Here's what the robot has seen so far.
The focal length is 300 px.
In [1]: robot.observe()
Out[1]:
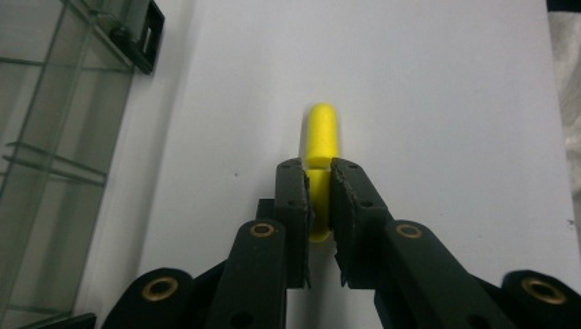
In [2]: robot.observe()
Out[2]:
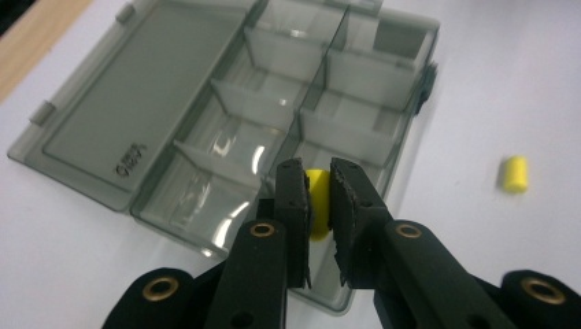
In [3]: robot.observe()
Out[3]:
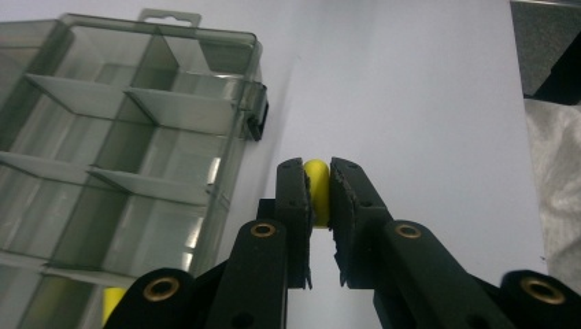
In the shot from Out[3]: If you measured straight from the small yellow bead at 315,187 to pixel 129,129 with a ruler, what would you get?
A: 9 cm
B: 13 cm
B: 13 cm
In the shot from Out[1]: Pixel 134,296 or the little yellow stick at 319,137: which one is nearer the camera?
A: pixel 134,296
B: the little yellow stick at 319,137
A: pixel 134,296
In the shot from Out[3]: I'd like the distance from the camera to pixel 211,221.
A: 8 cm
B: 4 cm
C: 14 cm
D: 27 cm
C: 14 cm
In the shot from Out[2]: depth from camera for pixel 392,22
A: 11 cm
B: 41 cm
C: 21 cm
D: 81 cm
C: 21 cm
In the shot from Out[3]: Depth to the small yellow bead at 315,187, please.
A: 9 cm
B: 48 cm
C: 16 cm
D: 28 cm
A: 9 cm
